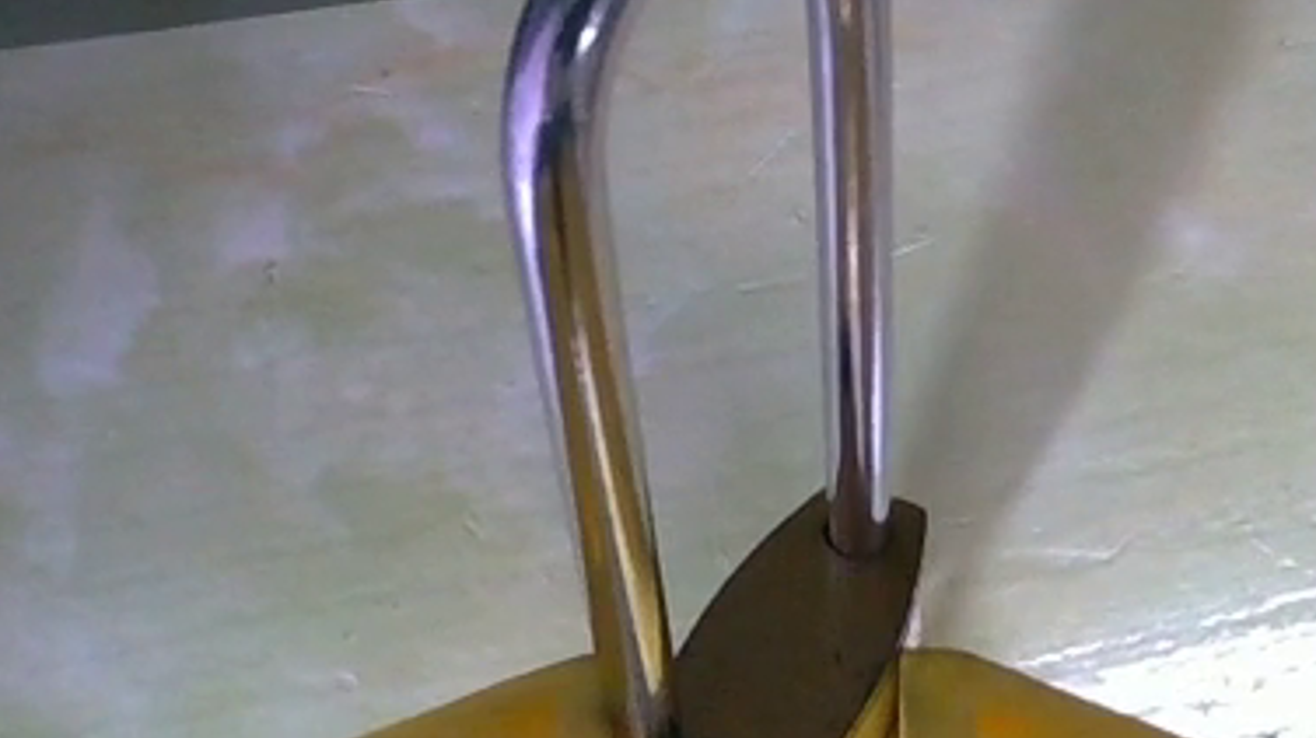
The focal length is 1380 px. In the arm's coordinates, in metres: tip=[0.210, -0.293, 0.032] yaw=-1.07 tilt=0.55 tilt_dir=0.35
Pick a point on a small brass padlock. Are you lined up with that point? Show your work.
Small brass padlock: at (806, 662)
Going straight down, the gripper lands at: (768, 641)
Offset right in the image ≈ 0.002 m
Offset up in the image ≈ 0.000 m
Image right, in the arm's axes = (cos(yaw), sin(yaw)) = (cos(-1.07), sin(-1.07)) = (0.480, -0.877)
Image up, in the arm's axes = (-sin(yaw), cos(yaw)) = (0.877, 0.480)
Move = offset right × image right + offset up × image up = 0.002 × (0.480, -0.877) + 0.000 × (0.877, 0.480) = (0.001, -0.002) m
New position = tip + move = (0.210, -0.293) + (0.001, -0.002) = (0.211, -0.295) m
Distance to move = √(0.001² + (-0.002)²) = 0.002 m
Lined up (within 0.02 m)? 0.002 < 0.02, so yes
